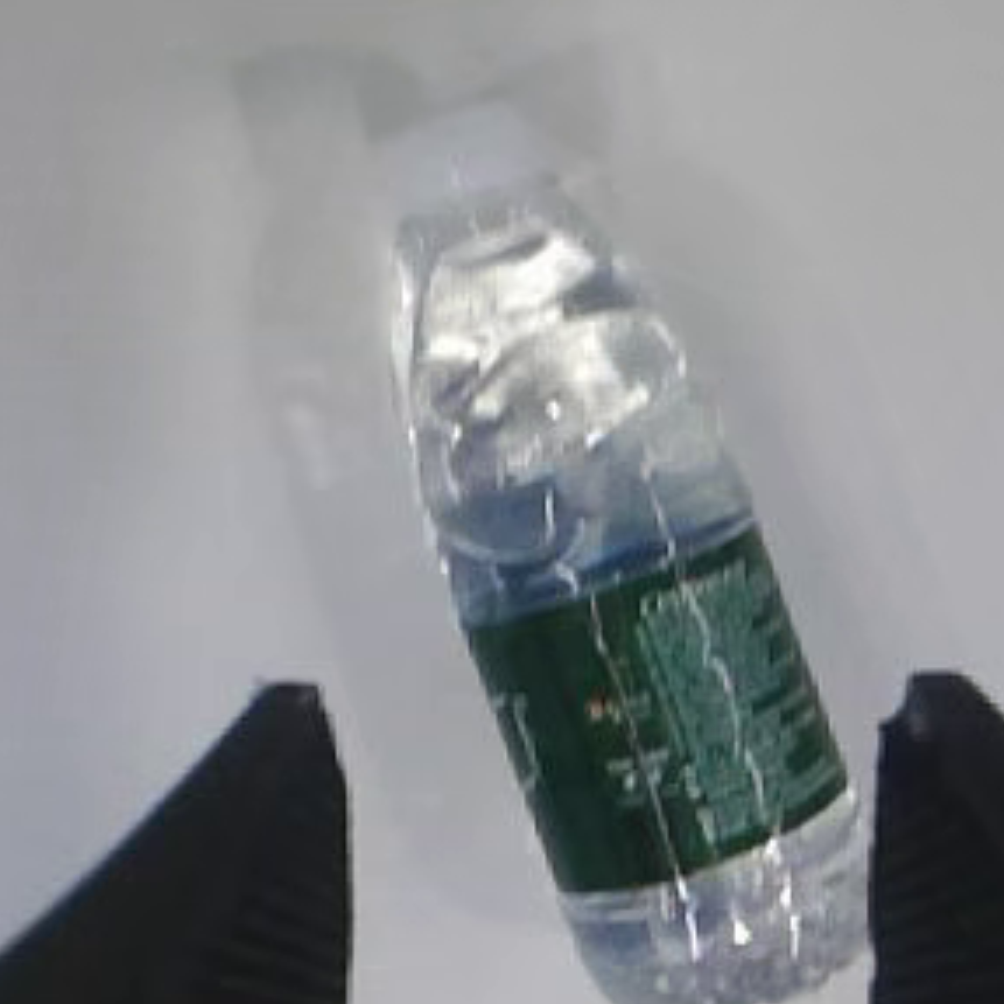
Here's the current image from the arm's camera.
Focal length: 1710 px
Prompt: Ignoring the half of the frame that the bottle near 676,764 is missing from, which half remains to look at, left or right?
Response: right

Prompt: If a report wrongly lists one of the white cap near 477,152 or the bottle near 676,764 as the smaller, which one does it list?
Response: the bottle

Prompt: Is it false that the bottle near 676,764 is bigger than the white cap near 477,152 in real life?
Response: no

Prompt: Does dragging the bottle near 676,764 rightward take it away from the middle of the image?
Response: yes

